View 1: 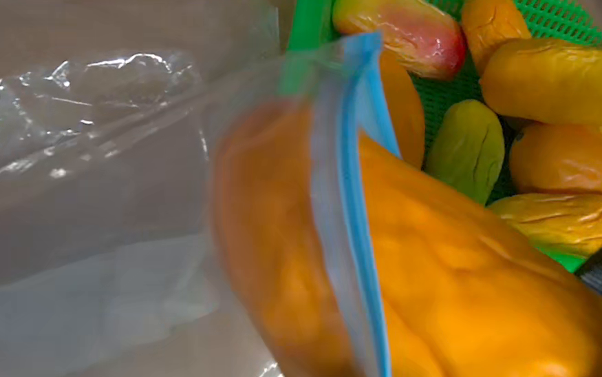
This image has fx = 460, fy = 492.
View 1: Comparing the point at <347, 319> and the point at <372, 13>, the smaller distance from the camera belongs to the point at <347, 319>.
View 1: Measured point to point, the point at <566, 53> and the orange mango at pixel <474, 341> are 27.8 cm apart.
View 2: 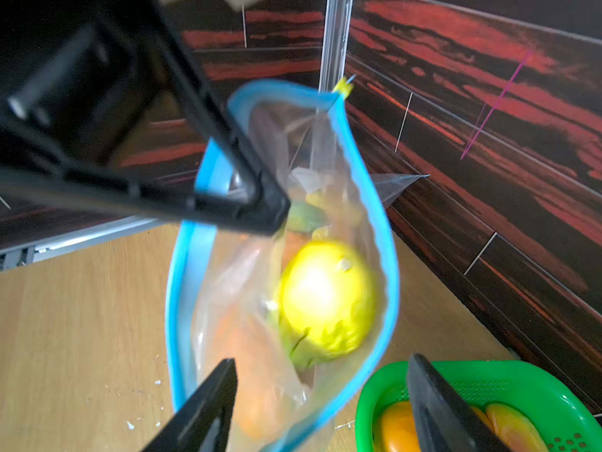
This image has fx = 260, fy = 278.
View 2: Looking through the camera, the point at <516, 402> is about 30.1 cm away.
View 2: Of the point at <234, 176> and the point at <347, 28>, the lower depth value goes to the point at <234, 176>.
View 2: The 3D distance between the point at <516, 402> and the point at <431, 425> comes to 35.7 cm.
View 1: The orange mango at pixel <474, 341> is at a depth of 9.2 cm.
